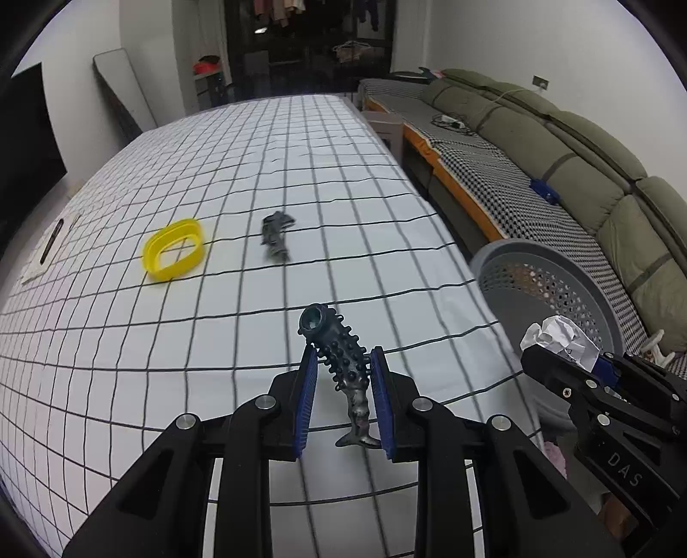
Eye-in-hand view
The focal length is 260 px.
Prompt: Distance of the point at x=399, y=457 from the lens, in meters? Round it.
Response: 0.06 meters or so.

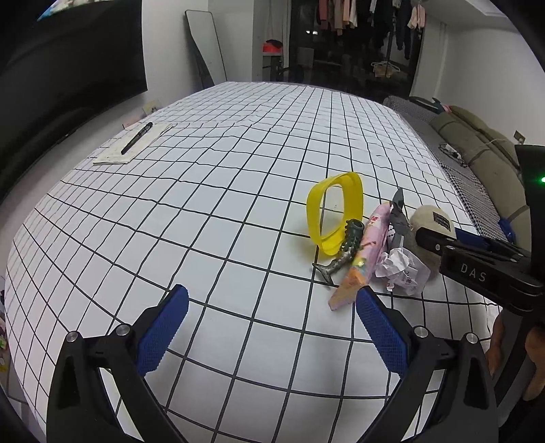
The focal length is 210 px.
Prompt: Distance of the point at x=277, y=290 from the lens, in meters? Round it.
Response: 0.17 meters or so.

